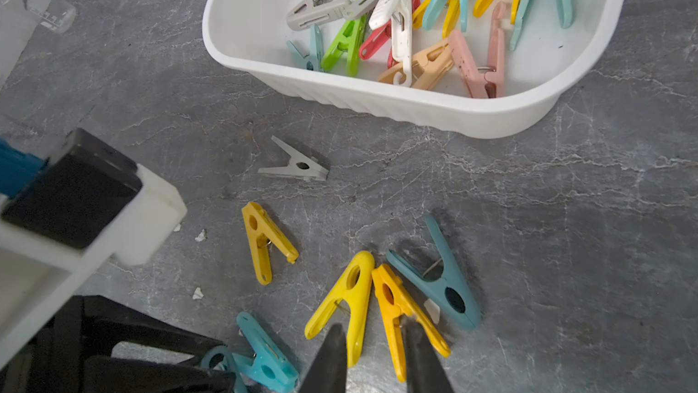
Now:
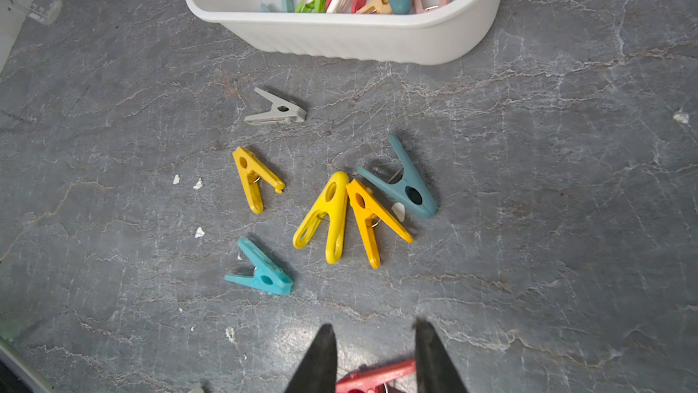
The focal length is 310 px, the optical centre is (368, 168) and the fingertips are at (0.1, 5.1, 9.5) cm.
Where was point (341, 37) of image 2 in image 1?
[380, 102]
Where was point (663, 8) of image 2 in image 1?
out of view
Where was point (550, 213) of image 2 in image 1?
[625, 346]
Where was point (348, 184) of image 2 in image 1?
[374, 270]
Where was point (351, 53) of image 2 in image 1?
[384, 113]
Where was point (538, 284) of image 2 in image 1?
out of view
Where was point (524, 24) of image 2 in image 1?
[594, 102]
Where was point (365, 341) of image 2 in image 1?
out of view
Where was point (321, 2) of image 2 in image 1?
[355, 46]
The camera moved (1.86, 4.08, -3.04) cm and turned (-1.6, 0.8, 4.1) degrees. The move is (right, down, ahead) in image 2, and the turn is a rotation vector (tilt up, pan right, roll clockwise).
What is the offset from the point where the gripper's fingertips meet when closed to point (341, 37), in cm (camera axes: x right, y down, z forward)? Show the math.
Same point in image 1: (380, 102)
Lens distortion: small, but non-square pixels can throw off triangulation
Depth by eye ≈ 20.0 cm
Right of the camera ≈ -1.8 cm
Down from the camera ≈ -7.9 cm
Offset = (right, down, depth) − fingertips = (-1.8, -7.9, 20.0) − (0.1, 5.1, 9.5) = (-1.9, -13.0, 10.5) cm
Would the fingertips close on that exact spot? no
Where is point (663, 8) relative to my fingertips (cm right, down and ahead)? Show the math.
Same point in image 1: out of view, so can't triangulate
Depth by eye ≈ 18.1 cm
Right of the camera ≈ 17.3 cm
Down from the camera ≈ -8.7 cm
Offset = (right, down, depth) − fingertips = (17.3, -8.7, 18.1) − (0.1, 5.1, 9.5) = (17.2, -13.8, 8.6) cm
Would the fingertips close on that exact spot? no
